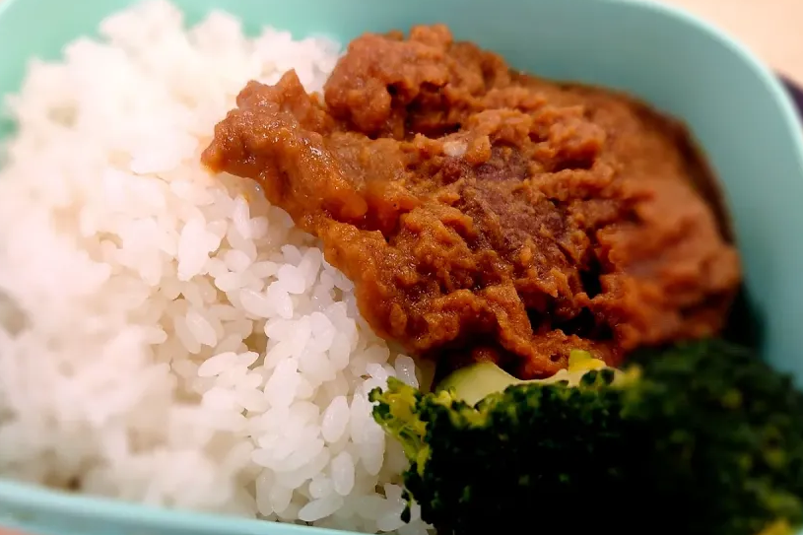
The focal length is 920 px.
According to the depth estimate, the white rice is 17cm from the camera.
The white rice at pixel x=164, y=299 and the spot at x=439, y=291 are 5cm apart.
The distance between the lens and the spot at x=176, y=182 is 17cm.
